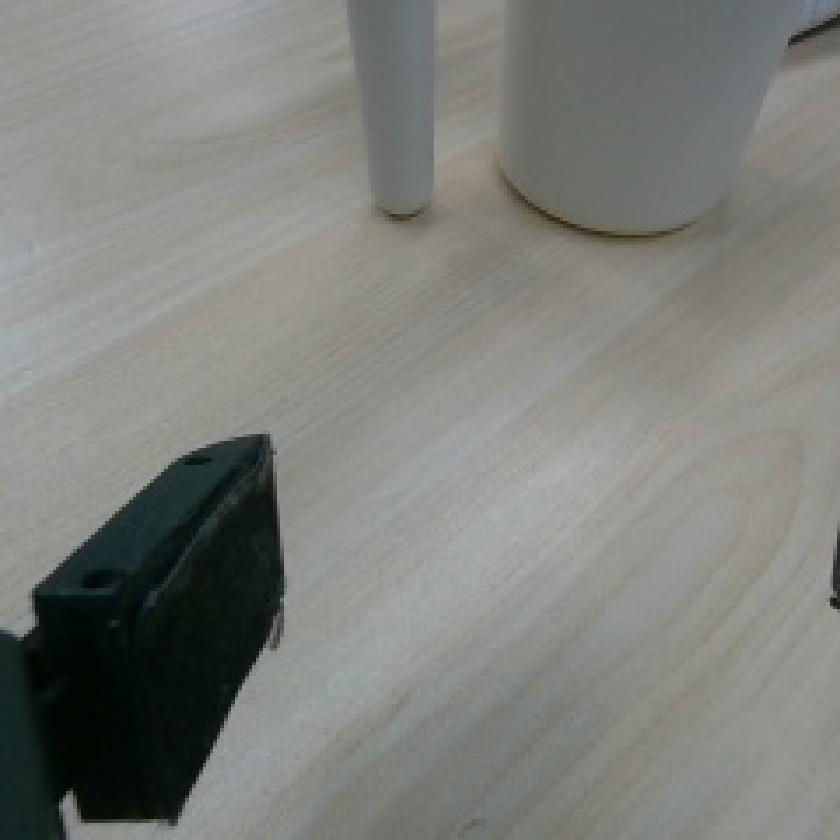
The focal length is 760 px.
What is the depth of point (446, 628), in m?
0.142
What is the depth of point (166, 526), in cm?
7.4
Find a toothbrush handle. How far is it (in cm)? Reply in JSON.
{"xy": [390, 96], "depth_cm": 18.0}
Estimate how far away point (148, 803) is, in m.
0.066
